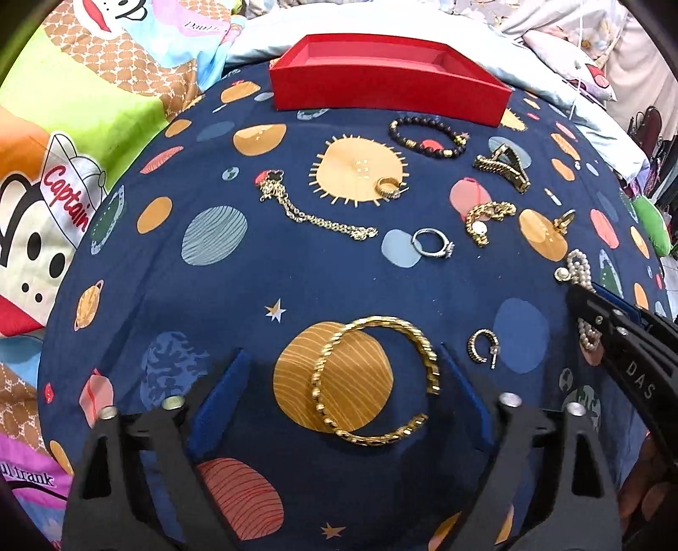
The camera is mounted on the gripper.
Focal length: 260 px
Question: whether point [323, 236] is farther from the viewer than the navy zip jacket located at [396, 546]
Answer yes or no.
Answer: no navy zip jacket in this image

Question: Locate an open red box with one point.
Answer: [388, 87]

